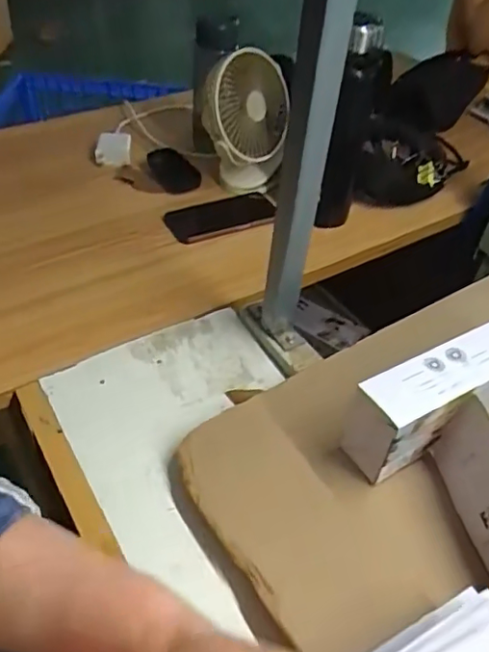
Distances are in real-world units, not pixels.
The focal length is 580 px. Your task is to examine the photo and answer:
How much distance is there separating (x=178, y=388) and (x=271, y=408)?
0.361 feet

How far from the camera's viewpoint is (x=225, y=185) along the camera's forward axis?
90.0cm

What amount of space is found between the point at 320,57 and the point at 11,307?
48.5 cm

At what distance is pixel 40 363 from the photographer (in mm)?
643

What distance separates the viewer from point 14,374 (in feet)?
2.07

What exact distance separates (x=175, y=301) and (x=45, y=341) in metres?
0.17

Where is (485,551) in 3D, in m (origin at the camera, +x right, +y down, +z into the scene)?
(0.203, 0.191, 0.480)

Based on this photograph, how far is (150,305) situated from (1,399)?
0.696ft

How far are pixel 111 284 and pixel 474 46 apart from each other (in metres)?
0.88

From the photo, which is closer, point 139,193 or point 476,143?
point 139,193

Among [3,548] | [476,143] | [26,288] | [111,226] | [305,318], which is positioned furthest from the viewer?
[305,318]

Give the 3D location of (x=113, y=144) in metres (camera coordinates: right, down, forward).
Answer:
(-0.214, -0.290, 0.957)

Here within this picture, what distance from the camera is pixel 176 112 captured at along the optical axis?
1126 millimetres

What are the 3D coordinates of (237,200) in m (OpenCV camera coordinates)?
(-0.012, -0.186, 0.891)

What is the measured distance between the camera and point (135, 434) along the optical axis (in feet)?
1.96

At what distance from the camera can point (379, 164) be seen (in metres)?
0.92

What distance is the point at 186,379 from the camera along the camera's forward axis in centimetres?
63.1

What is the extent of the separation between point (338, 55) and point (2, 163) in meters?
0.78

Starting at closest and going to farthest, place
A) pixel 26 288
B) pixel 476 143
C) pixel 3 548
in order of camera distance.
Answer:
1. pixel 3 548
2. pixel 26 288
3. pixel 476 143

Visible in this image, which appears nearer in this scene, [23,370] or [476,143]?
[23,370]

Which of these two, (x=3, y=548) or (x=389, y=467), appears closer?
(x=3, y=548)

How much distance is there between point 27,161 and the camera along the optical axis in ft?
3.39

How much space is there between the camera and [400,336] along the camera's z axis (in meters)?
0.67
